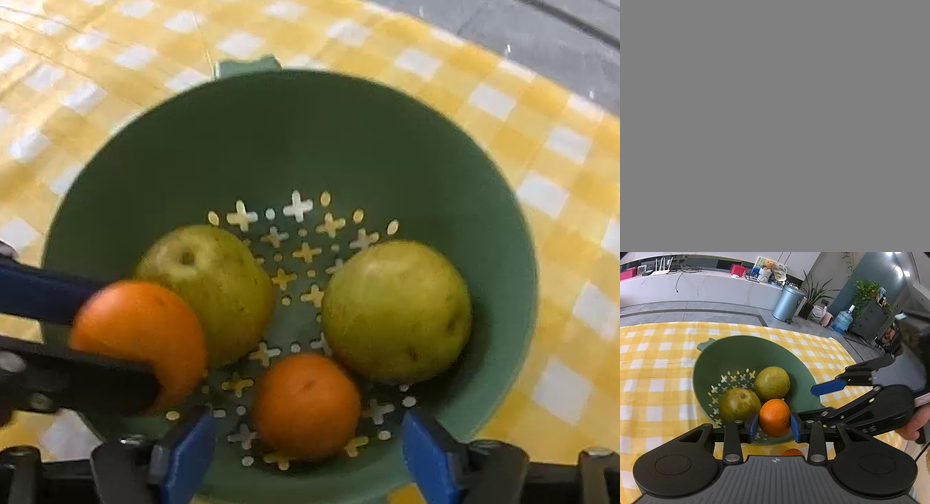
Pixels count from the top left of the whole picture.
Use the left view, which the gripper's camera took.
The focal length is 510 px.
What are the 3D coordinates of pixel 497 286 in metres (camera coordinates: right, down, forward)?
(0.077, 0.013, 0.203)

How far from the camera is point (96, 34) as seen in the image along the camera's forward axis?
1.314 ft

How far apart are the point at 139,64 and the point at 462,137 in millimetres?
268

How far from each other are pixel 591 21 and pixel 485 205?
1266mm

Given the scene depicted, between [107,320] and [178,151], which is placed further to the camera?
[178,151]

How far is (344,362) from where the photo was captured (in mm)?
218

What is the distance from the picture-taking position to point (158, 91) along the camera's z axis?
0.353 metres

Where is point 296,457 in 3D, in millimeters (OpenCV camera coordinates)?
(-6, 85, 203)

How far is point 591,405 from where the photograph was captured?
0.232 meters

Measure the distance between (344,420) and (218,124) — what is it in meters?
0.152

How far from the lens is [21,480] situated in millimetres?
72

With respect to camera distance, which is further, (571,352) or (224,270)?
(571,352)

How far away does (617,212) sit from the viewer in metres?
0.294

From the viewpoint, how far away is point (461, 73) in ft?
1.176

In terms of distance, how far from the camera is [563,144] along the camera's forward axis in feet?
1.062

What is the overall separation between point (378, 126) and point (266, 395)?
0.442ft

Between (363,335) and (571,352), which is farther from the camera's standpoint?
(571,352)

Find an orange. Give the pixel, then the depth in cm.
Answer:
[307,405], 20.0 cm
